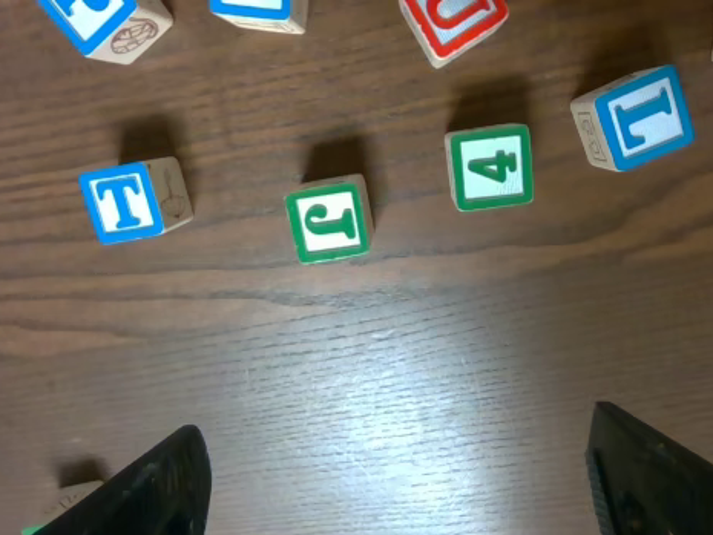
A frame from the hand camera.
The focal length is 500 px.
the cube at (137,200) z-depth (cm): 20.2
the cube at (137,200) physical width (cm): 4.0
